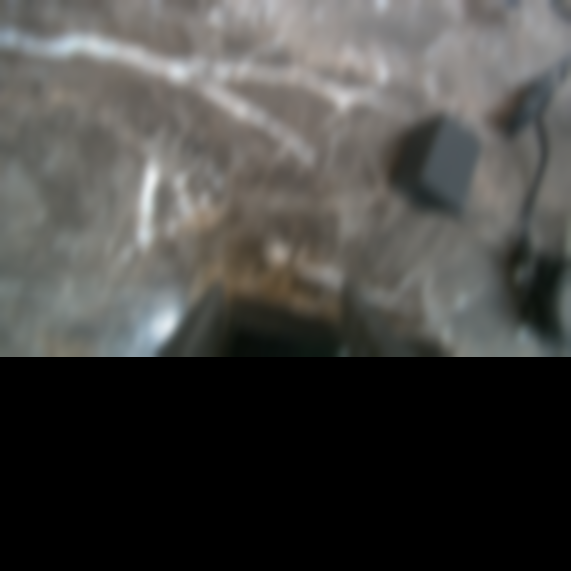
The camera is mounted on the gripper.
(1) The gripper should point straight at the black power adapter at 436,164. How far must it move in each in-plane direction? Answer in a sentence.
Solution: Translate 9.0 centimeters to the right and 4.3 centimeters up.
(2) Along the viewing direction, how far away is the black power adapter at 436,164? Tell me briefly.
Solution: About 11.5 centimeters from the camera.
